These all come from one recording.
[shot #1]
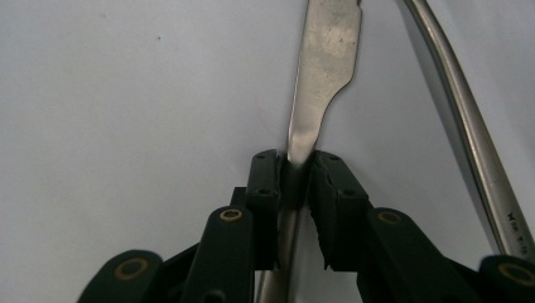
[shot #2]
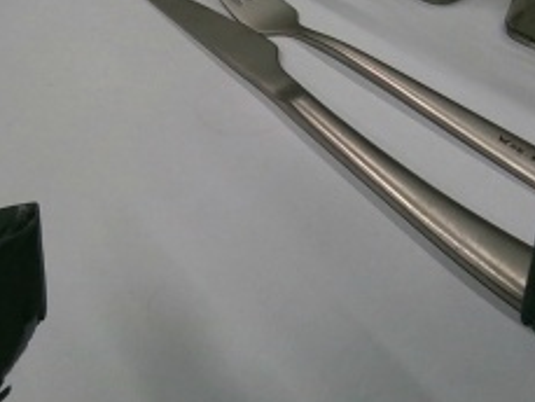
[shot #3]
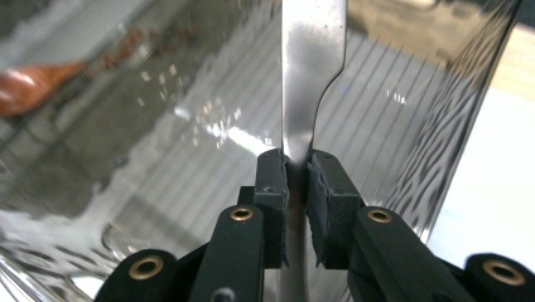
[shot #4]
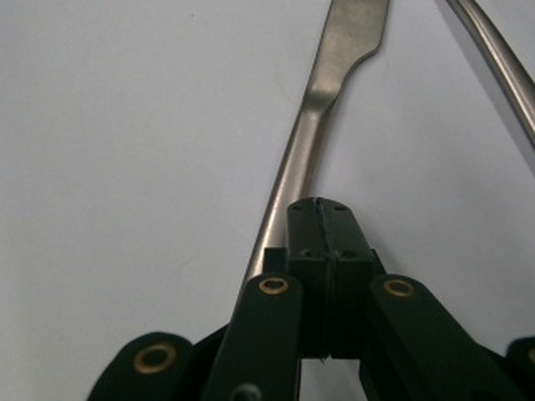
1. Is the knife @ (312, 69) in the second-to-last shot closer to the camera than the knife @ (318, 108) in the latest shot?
yes
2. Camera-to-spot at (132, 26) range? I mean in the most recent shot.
14.5 cm
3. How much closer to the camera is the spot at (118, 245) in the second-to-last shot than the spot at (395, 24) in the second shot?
2.7 cm
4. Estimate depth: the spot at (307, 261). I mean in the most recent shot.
7.1 cm
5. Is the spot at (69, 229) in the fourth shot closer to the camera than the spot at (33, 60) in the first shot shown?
no
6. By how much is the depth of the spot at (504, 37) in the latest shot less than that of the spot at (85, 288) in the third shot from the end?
2.6 cm
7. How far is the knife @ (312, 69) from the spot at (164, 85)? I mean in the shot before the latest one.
12.4 cm
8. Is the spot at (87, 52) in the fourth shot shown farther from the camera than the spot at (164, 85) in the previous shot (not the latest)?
no
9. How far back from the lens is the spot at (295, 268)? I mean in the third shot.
9.8 cm
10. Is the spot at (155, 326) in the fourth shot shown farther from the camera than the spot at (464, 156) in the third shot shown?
no
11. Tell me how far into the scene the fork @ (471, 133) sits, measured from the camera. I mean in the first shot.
10.5 cm
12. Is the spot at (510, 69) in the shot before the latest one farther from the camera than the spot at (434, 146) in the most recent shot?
yes
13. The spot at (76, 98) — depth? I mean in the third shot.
13.9 cm
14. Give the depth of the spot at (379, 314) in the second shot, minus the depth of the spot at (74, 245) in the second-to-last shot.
-4.3 cm
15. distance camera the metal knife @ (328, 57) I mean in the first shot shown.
10.2 cm
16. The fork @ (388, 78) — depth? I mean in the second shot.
18.6 cm
